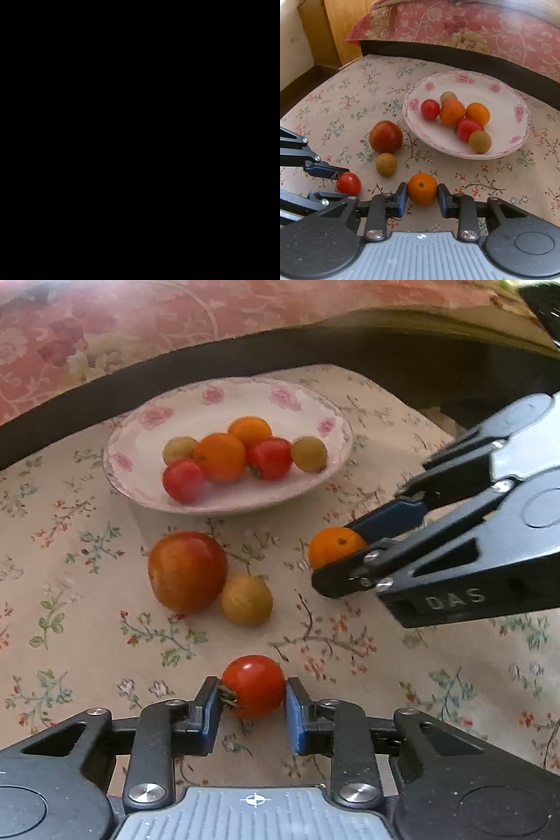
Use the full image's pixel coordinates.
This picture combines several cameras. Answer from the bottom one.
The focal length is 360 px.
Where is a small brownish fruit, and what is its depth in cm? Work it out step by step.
Pixel: (247, 599)
Edges: (219, 599), (273, 599)
Size in pixels = 273 − 219 = 54 px
Physical size ≈ 2.8 cm
Distance = focal length × physical size ÷ size in pixels = 360 × 2.8 ÷ 54 = 18.7 cm
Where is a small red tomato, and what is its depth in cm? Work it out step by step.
Pixel: (254, 686)
Edges: (243, 656), (268, 715)
Size in pixels = √((268 − 243)² + (715 − 656)²) = 64 px
Physical size ≈ 2.8 cm
Distance = focal length × physical size ÷ size in pixels = 360 × 2.8 ÷ 64 = 15.7 cm
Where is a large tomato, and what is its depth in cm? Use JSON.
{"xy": [187, 570], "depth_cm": 17.5}
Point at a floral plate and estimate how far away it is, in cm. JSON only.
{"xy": [141, 425], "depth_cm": 26.7}
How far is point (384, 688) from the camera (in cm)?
17.3
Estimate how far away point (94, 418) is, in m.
0.31
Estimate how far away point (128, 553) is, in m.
0.23
